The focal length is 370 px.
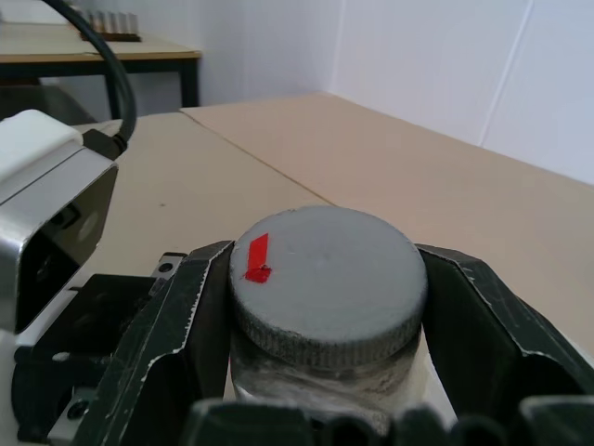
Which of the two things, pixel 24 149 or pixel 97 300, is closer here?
pixel 24 149

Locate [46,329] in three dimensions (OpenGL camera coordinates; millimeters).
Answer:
(-74, -33, -111)

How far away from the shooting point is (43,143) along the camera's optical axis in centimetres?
9.6

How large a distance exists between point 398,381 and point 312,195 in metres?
0.38

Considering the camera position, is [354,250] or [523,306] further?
[354,250]

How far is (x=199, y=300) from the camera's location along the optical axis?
6.7 cm

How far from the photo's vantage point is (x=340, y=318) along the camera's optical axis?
74mm

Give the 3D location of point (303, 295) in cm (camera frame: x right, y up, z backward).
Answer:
(0.3, -1.6, -7.8)

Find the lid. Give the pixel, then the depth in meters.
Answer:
(328, 271), 0.083 meters

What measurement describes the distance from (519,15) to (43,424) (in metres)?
0.79

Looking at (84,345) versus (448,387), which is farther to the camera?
(84,345)

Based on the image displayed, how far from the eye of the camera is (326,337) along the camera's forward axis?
0.07 m

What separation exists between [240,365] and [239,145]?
525mm

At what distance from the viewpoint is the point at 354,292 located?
7.9 centimetres

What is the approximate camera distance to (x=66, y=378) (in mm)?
111

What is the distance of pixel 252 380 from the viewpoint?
0.267 feet

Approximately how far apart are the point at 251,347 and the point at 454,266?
0.05m

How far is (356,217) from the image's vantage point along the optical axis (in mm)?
99
